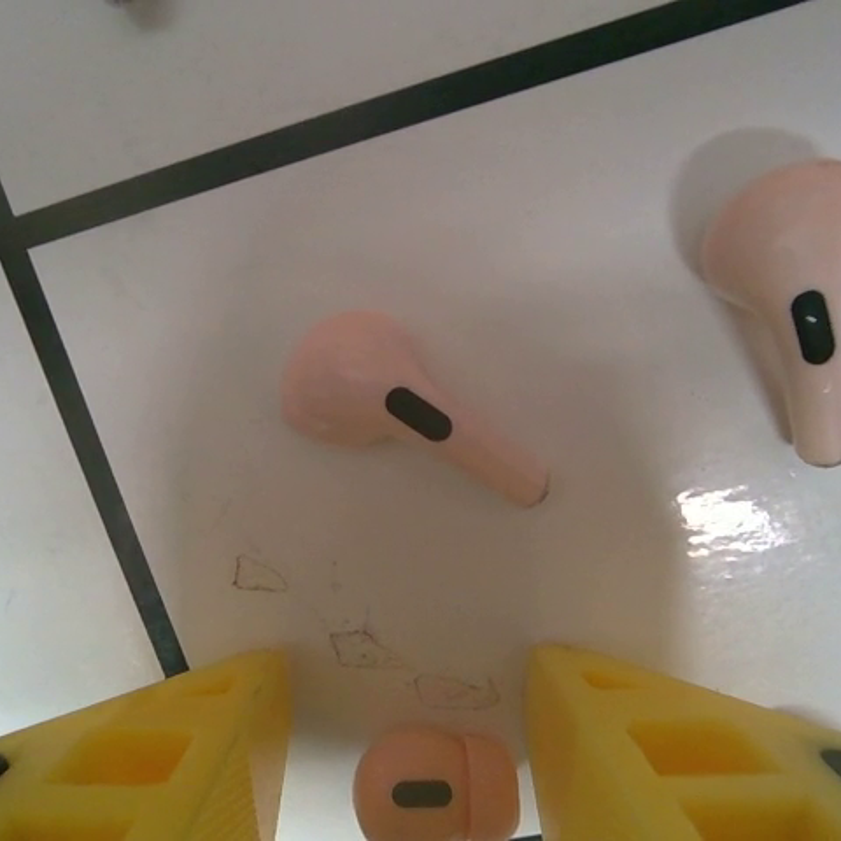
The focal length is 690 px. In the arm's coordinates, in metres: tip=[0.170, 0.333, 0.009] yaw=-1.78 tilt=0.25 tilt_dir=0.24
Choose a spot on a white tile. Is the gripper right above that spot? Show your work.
White tile: pixel (568, 158)
Where the gripper would land: (407, 679)
Gap right in the picture ≈ 0.019 m
Gap up in the picture ≈ 0.066 m
Picture right, in the arm's axes = (cos(yaw), sin(yaw)) = (cos(-1.78), sin(-1.78)) = (-0.208, -0.978)
Picture up, in the arm's axes = (-sin(yaw), cos(yaw)) = (0.978, -0.208)
Move = gap right · picture right + gap up · picture up = 0.019 · (-0.208, -0.978) + 0.066 · (0.978, -0.208) = (0.061, -0.032) m
New position = tip + move = (0.170, 0.333) + (0.061, -0.032) = (0.231, 0.301) m
Distance to move = √(0.061² + (-0.032)²) = 0.069 m
Lined up (within 0.02 m)? 0.069 ≥ 0.02, so no
